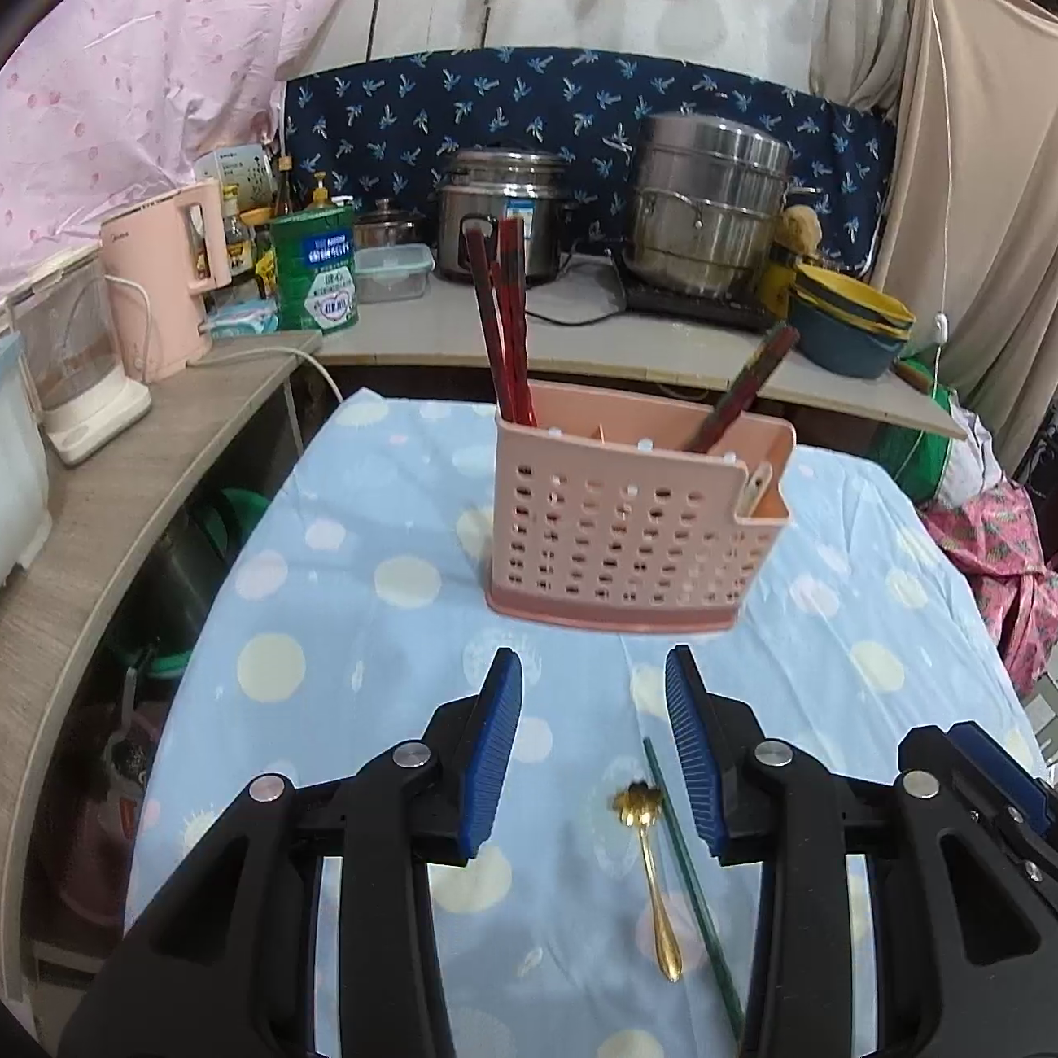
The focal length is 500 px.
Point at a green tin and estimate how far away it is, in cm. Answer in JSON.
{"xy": [316, 269], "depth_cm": 54.3}
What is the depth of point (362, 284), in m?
0.687
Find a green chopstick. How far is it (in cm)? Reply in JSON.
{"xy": [688, 872], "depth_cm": 22.4}
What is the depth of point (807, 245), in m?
0.808
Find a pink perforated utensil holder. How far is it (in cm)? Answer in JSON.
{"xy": [631, 521], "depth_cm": 28.4}
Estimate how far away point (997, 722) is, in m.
0.308
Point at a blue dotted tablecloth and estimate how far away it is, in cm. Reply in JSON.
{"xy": [330, 618], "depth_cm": 30.7}
